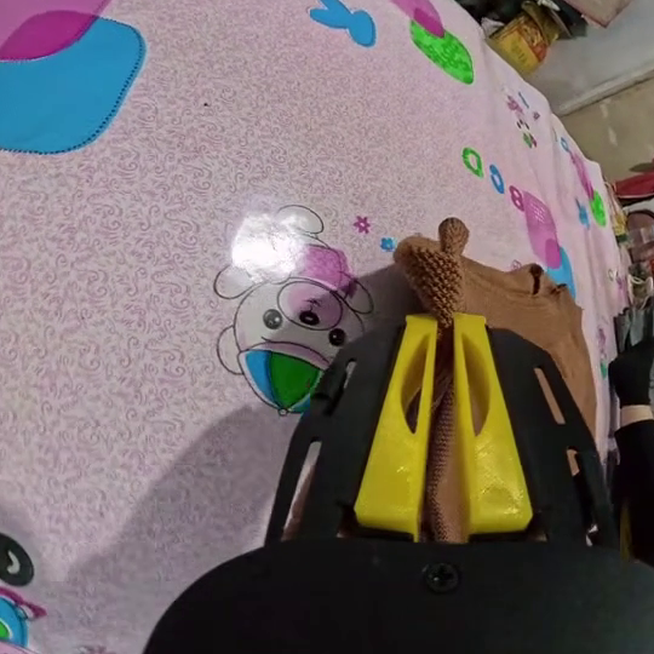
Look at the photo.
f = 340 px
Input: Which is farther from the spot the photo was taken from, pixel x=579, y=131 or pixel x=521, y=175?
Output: pixel x=579, y=131
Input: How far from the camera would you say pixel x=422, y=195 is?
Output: 0.369 m
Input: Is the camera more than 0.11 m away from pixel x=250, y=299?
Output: yes
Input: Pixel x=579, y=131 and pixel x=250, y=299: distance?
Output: 2.854 m
